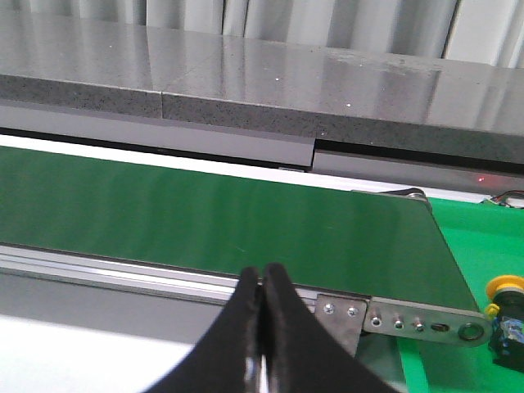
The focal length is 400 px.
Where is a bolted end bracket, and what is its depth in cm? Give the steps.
Location: (409, 322)
Edges: (366, 314), (490, 332)
Apparent size = √((490 − 366)² + (332 − 314)²) = 125 px
Real size ≈ 8.1 cm
Distance = focal length × real size ÷ apparent size = 400 × 8.1 ÷ 125 = 25.9 cm
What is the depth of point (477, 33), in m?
1.029
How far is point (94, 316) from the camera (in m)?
0.328
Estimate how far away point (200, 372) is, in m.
0.066
